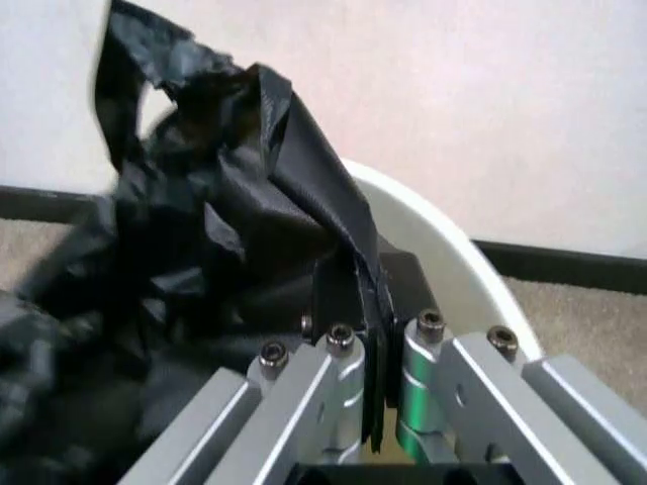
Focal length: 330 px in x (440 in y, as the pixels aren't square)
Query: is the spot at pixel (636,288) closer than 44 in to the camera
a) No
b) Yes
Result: b)
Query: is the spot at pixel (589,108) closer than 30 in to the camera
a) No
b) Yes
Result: b)
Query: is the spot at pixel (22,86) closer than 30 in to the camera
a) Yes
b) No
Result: a)
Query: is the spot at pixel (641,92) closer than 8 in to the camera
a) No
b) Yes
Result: a)
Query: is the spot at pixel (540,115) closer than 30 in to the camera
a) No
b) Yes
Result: b)
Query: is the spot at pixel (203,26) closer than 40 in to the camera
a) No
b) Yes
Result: b)
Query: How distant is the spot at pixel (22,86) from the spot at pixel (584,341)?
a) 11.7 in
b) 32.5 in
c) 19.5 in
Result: b)
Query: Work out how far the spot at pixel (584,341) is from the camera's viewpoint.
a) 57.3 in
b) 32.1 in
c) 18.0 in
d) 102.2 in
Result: c)
